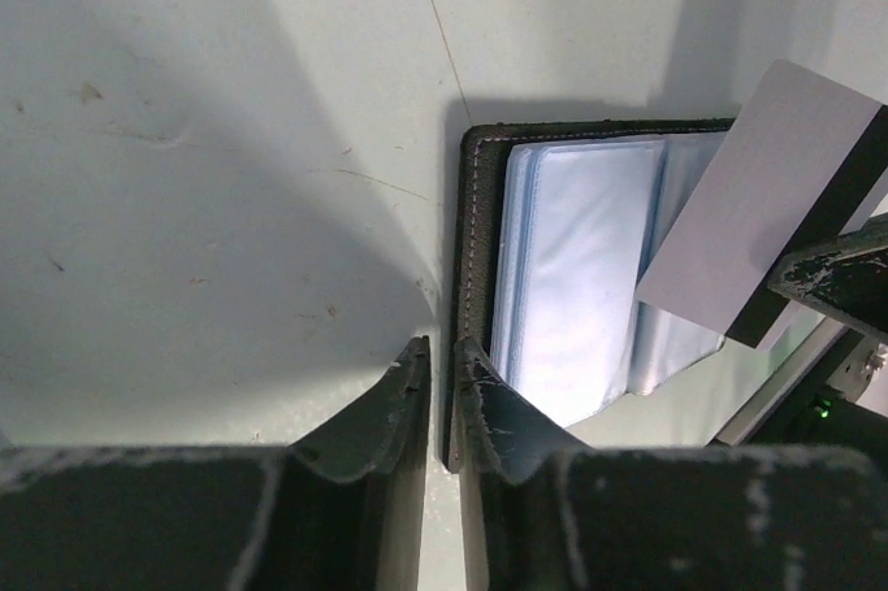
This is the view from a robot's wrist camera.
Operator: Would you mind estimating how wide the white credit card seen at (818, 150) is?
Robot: 1.8 inches.
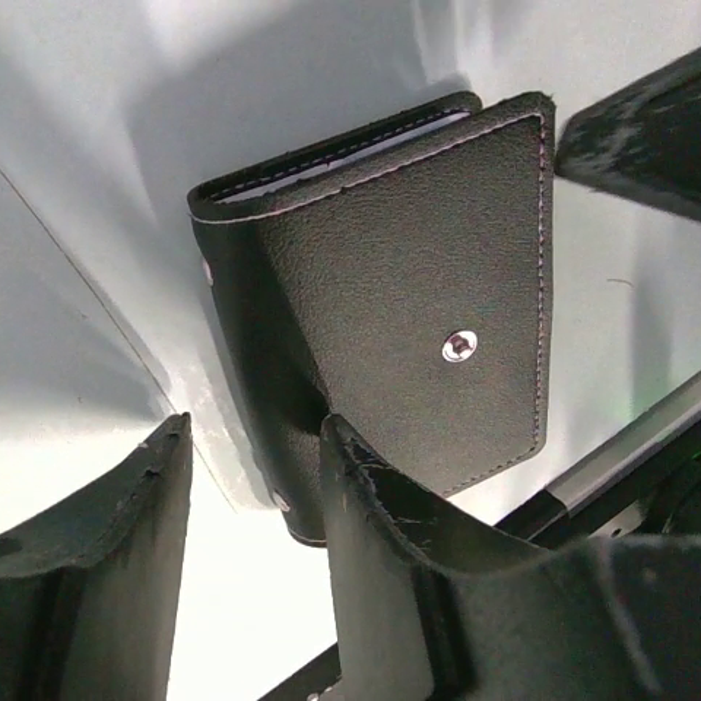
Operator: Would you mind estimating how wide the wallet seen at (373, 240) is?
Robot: 3.1 inches.
